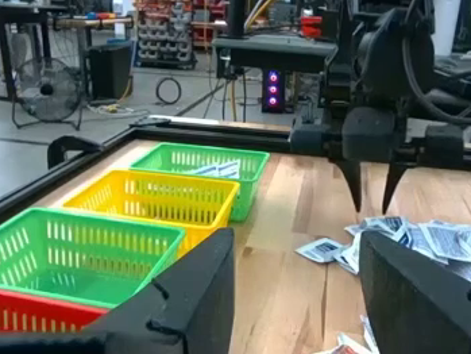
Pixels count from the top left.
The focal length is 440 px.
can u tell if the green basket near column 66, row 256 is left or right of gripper Aligning the TCP with the green basket near column 66, row 256 requires a shift to the left.
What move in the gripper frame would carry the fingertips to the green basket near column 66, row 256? The fingertips will meet the green basket near column 66, row 256 after a gripper-frame move of 7.5 in to the left, 6.1 in down and 9.9 in forward.
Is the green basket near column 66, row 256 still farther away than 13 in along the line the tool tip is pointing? no
